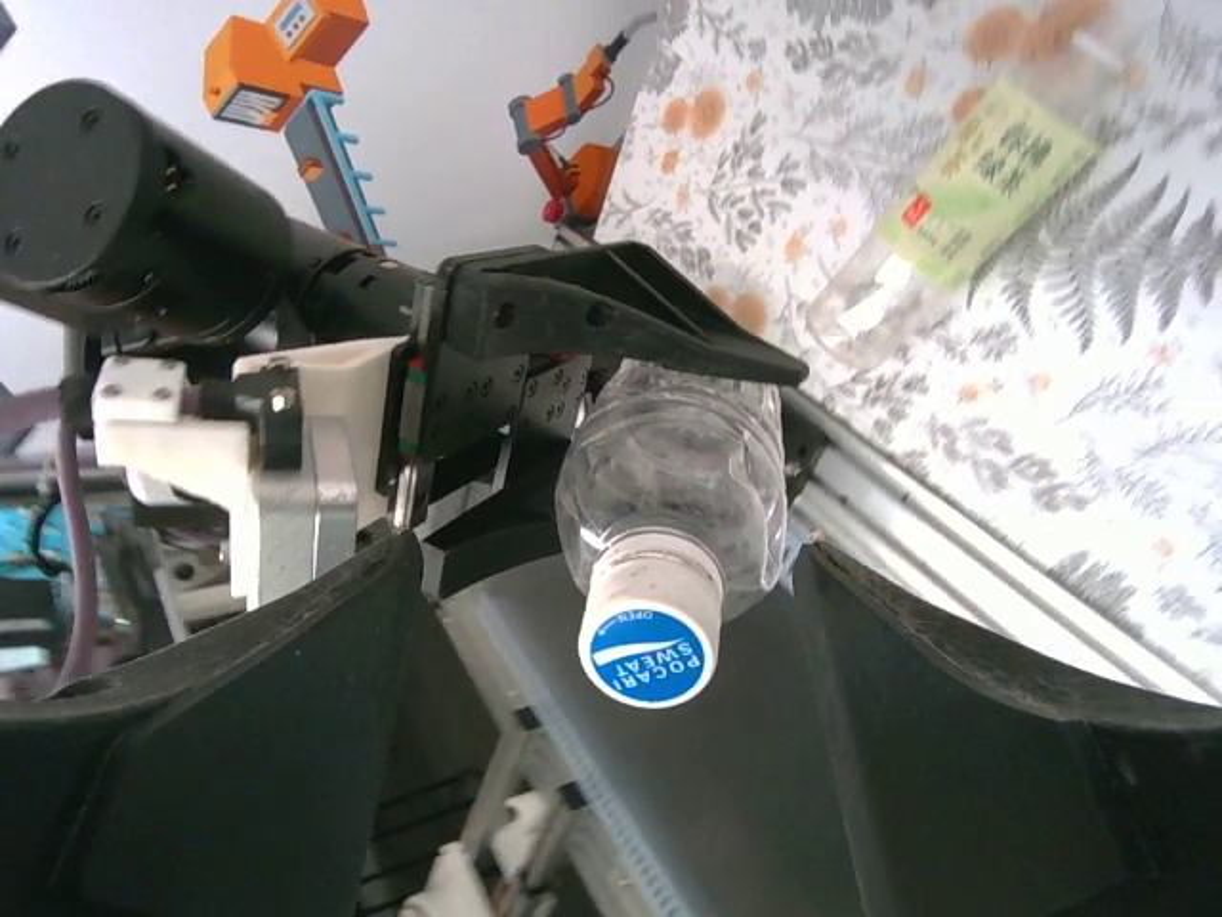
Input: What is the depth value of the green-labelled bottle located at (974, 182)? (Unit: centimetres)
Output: approx. 39.6 cm
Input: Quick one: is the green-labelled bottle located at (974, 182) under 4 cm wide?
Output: no
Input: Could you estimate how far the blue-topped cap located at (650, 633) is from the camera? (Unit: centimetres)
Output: approx. 15.3 cm
